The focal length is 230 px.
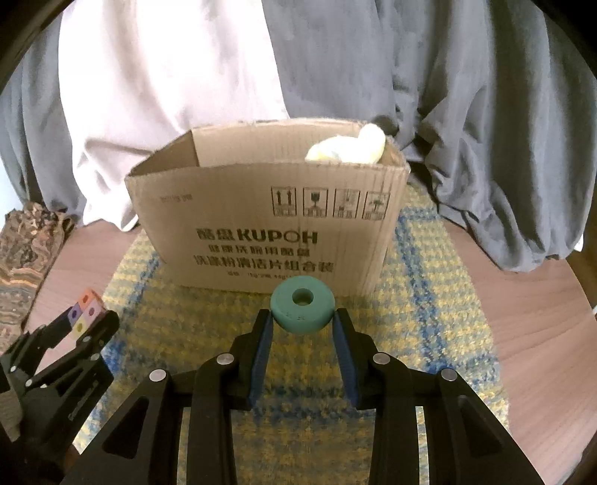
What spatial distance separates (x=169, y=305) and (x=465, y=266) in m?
0.389

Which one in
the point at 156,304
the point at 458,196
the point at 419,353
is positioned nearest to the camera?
the point at 419,353

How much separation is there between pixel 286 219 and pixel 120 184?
366 mm

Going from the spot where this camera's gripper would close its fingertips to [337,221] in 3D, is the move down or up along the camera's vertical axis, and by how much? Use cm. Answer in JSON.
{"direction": "up", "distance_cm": 6.2}

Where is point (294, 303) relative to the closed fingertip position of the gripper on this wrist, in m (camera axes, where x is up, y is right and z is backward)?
(0.012, -0.005, 0.011)

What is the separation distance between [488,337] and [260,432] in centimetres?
25.7

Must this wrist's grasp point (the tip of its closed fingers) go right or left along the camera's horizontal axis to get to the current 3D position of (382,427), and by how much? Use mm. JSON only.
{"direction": "right", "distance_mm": 20}

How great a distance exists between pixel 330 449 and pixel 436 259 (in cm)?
26.2

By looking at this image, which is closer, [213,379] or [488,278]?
[213,379]

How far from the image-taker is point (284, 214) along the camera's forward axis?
0.537ft

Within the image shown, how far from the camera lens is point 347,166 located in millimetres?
133

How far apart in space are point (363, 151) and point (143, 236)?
36.4cm

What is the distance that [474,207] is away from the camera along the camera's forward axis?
297 millimetres

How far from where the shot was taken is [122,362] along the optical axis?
179mm

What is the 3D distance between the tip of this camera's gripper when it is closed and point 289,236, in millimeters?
73

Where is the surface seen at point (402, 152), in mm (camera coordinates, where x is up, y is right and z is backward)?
(192, 185, -363)

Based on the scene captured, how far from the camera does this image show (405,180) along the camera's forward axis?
0.136 metres

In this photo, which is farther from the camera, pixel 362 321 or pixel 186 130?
pixel 186 130

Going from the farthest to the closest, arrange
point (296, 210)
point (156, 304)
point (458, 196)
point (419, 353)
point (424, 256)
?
point (458, 196) > point (424, 256) > point (156, 304) > point (419, 353) > point (296, 210)

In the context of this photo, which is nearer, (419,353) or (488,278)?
(419,353)

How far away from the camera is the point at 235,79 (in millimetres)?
277

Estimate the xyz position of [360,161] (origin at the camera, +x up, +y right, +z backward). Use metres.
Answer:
(0.066, 0.041, -0.147)

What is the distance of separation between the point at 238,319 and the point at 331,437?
0.479 feet

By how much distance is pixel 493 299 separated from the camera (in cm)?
23.1

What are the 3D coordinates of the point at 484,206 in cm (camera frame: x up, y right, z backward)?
(8.9, 32.0, -30.2)

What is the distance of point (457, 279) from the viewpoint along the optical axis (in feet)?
0.823

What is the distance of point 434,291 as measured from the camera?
24.1 cm
